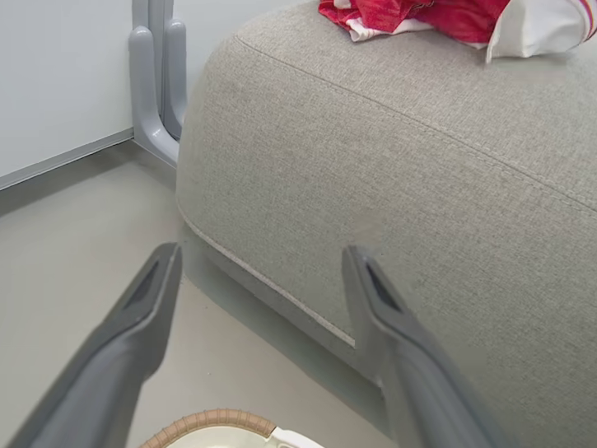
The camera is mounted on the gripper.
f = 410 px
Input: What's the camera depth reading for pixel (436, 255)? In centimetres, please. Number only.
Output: 31.0
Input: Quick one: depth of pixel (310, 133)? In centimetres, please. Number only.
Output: 33.2
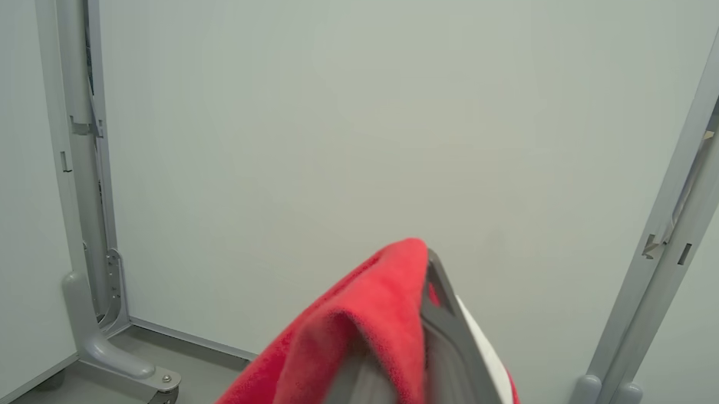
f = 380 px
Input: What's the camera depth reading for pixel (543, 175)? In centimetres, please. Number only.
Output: 54.7
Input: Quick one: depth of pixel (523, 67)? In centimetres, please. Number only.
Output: 52.5
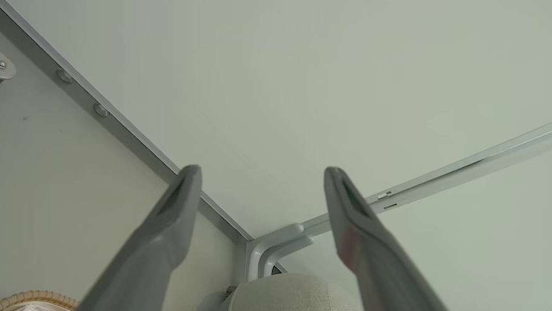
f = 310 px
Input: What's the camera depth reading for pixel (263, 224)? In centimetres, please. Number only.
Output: 89.0
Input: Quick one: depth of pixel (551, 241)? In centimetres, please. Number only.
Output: 96.2
